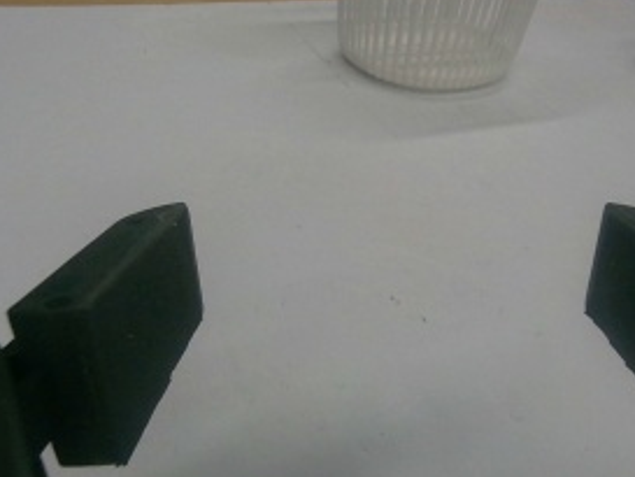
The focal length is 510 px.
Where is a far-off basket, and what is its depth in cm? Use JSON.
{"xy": [433, 38], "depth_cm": 30.0}
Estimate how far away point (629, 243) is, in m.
0.090
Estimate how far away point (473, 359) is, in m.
0.181
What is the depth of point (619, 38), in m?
0.467
